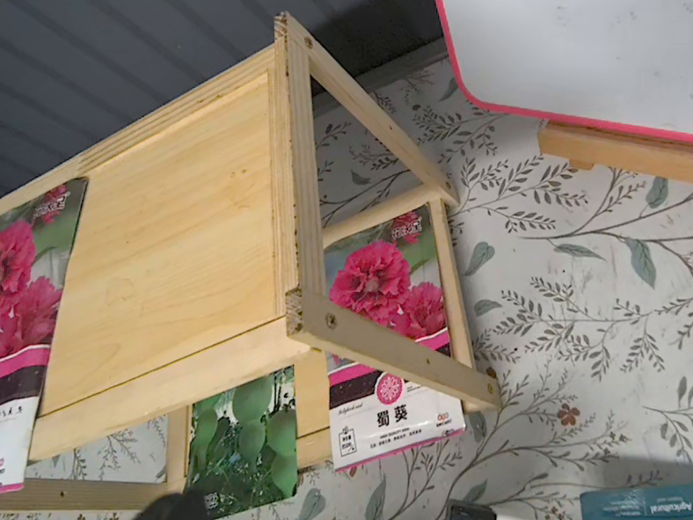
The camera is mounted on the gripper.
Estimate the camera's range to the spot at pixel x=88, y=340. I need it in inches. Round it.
~15 inches
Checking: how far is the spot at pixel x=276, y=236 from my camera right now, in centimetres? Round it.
~32 centimetres
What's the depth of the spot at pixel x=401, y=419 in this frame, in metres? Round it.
~0.46 metres
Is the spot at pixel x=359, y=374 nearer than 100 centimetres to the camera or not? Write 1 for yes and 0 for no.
1
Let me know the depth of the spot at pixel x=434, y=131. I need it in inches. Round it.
~22 inches
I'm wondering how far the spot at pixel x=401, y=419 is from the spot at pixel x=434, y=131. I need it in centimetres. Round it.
~25 centimetres
